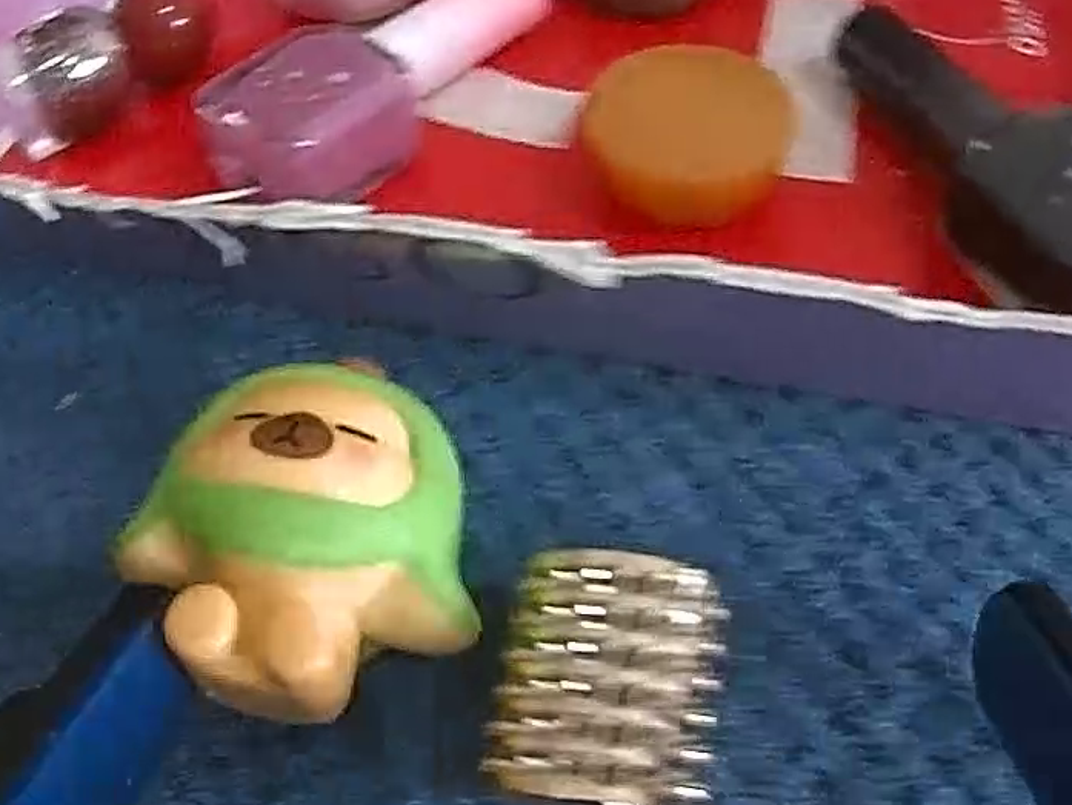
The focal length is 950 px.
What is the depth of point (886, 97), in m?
0.171
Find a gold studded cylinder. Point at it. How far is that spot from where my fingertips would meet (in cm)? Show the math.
Where the fingertips would meet: pixel (591, 580), depth ≈ 12.9 cm
Gold studded cylinder: pixel (620, 637), depth ≈ 10.1 cm
Ahead = object depth - fingertip depth = 10.1 - 12.9 = -2.8 cm
Right of the fingertips ≈ 0.3 cm
Down from the fingertips ≈ -0.1 cm
Total distance = √(ahead² + right² + down²) = √((-2.8)² + 0.3² + (-0.1)²) = 2.8 cm
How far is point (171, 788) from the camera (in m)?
0.112
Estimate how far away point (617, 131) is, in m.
0.161
